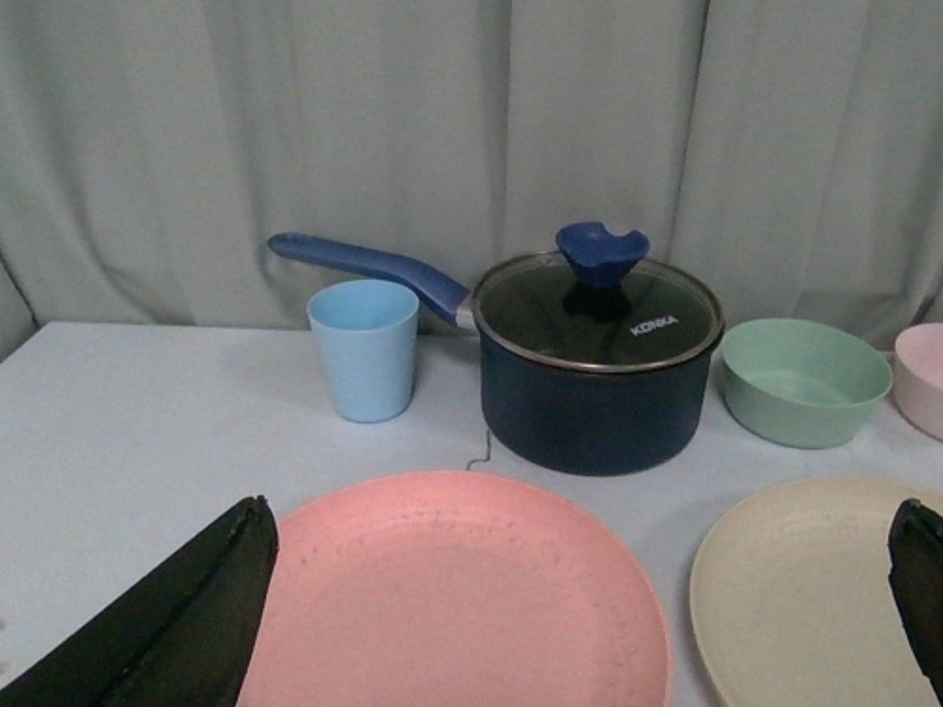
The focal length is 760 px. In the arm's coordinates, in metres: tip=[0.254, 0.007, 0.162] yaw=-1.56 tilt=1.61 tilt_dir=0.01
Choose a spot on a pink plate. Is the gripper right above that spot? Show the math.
Pink plate: at (450, 628)
Where the gripper would land: below the image
Offset right in the image: about -0.026 m
Offset up in the image: about 0.201 m
Image right, in the arm's axes = (cos(yaw), sin(yaw)) = (cos(-1.56), sin(-1.56)) = (0.011, -1.000)
Image up, in the arm's axes = (-sin(yaw), cos(yaw)) = (1.000, 0.011)
Move = offset right * image right + offset up * image up = -0.026 * (0.011, -1.000) + 0.201 * (1.000, 0.011) = (0.201, 0.028) m
Target = tip + move = (0.254, 0.007) + (0.201, 0.028) = (0.455, 0.035) m
Distance to move = sqrt(0.201^2 + 0.028^2) = 0.203 m
Lined up (within 0.02 m)? 0.203 >= 0.02, so no
